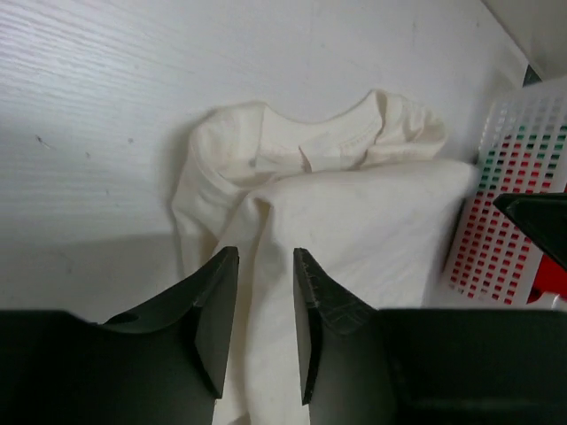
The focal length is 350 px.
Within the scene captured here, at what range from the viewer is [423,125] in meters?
0.340

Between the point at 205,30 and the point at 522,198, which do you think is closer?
the point at 205,30

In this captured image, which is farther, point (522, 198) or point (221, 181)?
point (522, 198)

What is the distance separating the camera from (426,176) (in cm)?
32.2

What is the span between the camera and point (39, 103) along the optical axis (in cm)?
13.8

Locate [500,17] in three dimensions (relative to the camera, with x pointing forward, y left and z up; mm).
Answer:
(397, -259, 229)

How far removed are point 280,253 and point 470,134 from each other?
0.337 metres

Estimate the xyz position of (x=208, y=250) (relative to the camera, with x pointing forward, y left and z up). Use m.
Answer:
(0.207, 0.041, -0.020)

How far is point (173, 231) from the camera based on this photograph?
191 millimetres

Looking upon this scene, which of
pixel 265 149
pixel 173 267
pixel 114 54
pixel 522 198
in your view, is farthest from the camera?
pixel 522 198

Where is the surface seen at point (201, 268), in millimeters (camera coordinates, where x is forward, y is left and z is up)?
(114, 25, -17)

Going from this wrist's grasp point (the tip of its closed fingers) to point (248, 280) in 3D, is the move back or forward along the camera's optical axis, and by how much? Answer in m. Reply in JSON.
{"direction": "forward", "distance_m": 0.059}

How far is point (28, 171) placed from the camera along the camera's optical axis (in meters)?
0.141

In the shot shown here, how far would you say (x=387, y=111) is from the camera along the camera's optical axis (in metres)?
0.295

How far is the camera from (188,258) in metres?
0.201

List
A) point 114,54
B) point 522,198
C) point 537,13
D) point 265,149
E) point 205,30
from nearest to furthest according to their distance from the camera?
point 114,54
point 205,30
point 265,149
point 522,198
point 537,13

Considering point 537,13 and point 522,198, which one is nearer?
point 522,198

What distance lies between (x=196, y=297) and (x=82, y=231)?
0.100 m

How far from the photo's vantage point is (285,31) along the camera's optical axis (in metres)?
0.208

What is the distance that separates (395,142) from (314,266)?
236mm

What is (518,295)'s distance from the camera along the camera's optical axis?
379 mm

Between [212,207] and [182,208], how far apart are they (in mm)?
17

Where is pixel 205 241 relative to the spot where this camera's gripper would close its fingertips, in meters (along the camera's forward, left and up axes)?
(0.055, 0.037, 0.002)

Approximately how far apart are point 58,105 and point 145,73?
0.041 metres

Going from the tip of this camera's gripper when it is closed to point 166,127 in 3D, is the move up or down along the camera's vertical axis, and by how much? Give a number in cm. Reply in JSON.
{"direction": "up", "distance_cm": 6.1}

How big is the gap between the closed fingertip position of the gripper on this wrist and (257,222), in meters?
0.049

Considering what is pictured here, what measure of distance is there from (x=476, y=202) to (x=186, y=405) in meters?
0.458
